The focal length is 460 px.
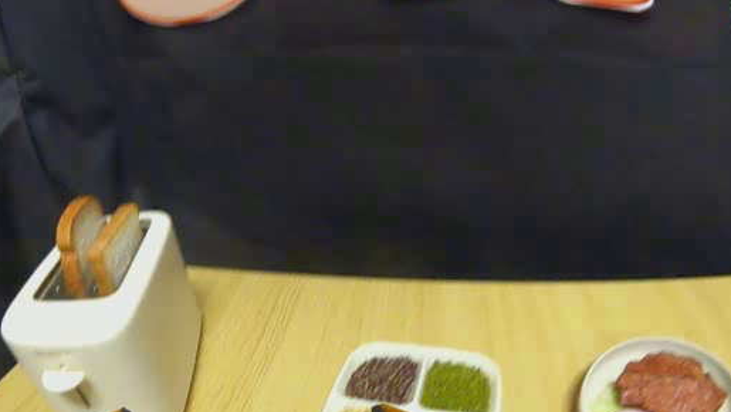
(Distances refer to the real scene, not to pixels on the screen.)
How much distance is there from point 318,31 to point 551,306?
0.509 meters

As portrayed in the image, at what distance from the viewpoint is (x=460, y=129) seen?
0.613 m

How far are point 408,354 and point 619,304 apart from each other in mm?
317

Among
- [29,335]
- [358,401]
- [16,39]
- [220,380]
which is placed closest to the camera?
[29,335]

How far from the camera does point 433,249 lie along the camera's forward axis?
716mm

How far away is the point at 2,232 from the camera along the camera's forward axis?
2.077ft

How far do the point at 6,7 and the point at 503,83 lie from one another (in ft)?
2.619

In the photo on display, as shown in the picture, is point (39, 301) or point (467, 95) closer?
point (39, 301)

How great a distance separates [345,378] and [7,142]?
69.2 cm

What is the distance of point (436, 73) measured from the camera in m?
0.580

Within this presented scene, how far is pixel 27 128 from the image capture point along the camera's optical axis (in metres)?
0.639

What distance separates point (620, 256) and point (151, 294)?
2.140 ft

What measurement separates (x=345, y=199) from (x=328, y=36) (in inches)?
10.90

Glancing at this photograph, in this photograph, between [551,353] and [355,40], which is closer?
[551,353]

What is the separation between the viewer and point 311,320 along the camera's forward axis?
564 millimetres

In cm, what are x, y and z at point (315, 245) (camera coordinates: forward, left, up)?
(76.3, 8.1, -7.4)

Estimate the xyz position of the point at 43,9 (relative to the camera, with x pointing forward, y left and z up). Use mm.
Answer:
(575, 510, 395)

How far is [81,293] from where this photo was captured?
1.085ft

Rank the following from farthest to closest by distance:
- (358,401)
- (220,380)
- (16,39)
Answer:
(16,39)
(220,380)
(358,401)

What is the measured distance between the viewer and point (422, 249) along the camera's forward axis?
720 millimetres

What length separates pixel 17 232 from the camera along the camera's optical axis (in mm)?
662

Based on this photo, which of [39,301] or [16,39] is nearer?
[39,301]

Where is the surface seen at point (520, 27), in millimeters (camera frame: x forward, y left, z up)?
(525, -206, 251)
